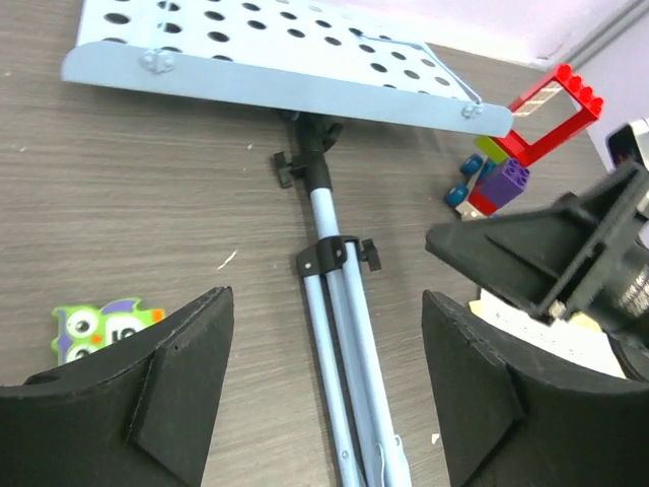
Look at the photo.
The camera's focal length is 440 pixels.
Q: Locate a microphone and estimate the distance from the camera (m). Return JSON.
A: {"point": null, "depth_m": null}
